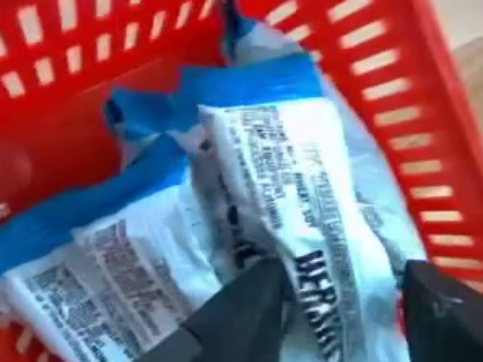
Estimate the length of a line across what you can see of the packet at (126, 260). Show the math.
Actual size ~ 4.4 cm
Endpoints: (16, 319), (203, 220)
Size in the image = sqrt((203 - 16)**2 + (319 - 220)**2) = 212 px
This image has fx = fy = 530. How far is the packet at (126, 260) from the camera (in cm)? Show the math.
Depth = focal length * actual size / size in the image = 530 * 4.4 / 212 = 11.0 cm
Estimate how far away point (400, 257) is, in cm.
12.7
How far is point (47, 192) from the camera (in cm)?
12.9
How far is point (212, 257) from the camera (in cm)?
11.0
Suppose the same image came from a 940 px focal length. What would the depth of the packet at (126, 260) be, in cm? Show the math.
Depth = focal length * actual size / size in the image = 940 * 4.4 / 212 = 19.5 cm
